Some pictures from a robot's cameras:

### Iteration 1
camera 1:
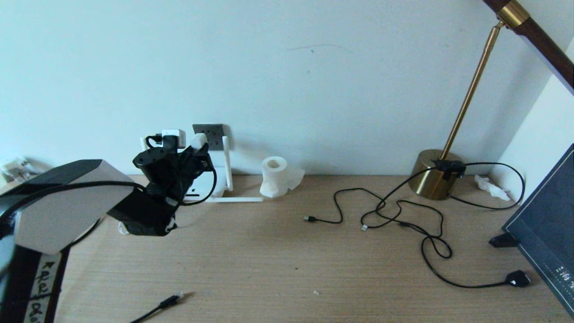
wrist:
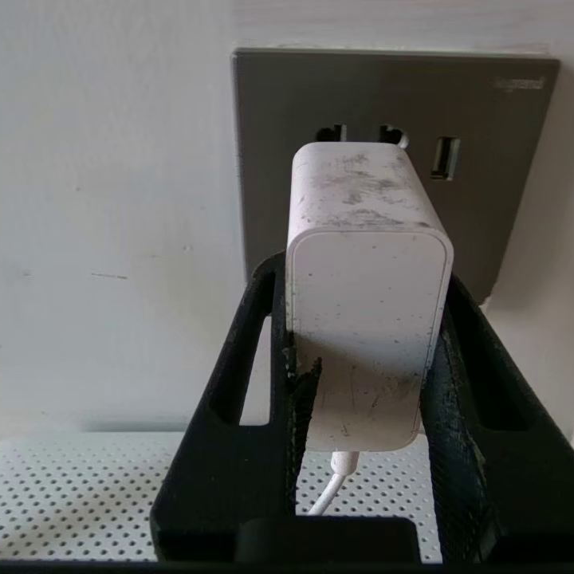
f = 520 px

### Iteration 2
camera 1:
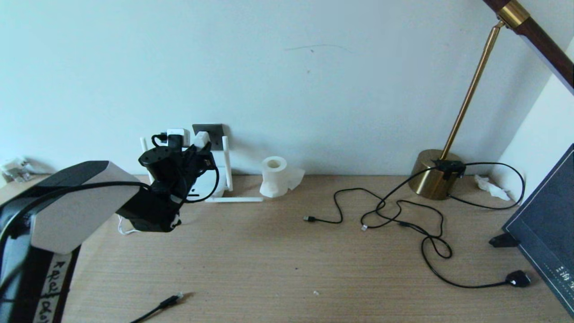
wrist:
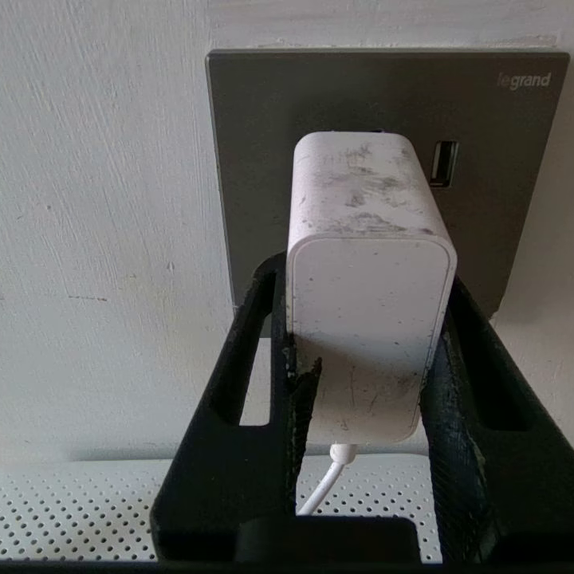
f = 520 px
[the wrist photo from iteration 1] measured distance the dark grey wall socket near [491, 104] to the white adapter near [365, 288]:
8 cm
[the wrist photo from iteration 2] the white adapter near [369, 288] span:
7 cm
